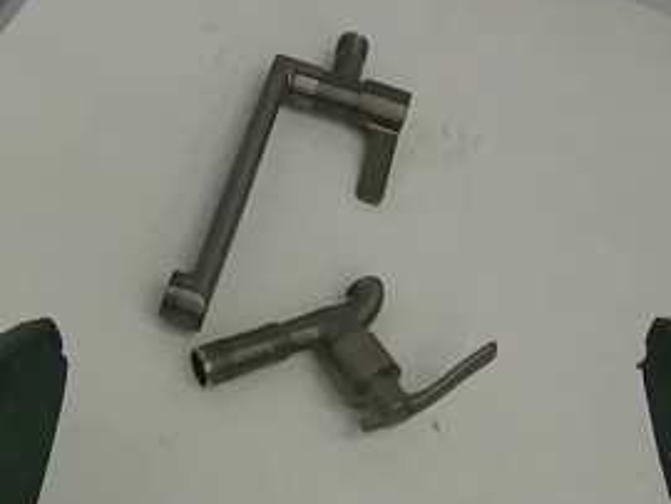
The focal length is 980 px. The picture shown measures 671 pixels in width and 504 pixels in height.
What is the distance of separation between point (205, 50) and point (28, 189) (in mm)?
149

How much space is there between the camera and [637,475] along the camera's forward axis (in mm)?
484

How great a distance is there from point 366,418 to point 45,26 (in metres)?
0.303

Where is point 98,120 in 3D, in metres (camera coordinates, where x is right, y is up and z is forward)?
(-0.129, 0.072, 0.533)

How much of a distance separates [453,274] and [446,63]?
174 mm

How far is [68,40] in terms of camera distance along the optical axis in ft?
1.850

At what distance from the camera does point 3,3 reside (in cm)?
58.3

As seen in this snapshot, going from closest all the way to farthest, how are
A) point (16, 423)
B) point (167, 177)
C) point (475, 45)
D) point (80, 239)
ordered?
1. point (16, 423)
2. point (80, 239)
3. point (167, 177)
4. point (475, 45)

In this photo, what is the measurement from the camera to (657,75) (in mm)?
691

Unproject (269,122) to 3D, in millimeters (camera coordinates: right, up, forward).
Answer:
(-36, 71, 533)

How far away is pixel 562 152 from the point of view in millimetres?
615

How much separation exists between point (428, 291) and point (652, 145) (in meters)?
0.222

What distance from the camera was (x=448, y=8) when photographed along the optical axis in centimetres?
67.6

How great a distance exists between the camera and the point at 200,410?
44.7 cm

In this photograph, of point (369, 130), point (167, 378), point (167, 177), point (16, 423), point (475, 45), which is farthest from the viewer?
point (475, 45)

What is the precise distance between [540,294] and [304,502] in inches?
7.37

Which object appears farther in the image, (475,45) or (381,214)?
(475,45)

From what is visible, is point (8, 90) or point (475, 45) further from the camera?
point (475, 45)

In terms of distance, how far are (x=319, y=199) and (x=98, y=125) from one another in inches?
4.98

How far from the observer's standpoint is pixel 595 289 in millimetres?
552

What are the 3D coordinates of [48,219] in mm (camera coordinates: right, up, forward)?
(-142, 16, 487)

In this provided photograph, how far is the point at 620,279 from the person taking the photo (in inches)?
22.10

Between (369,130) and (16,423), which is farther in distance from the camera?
(369,130)
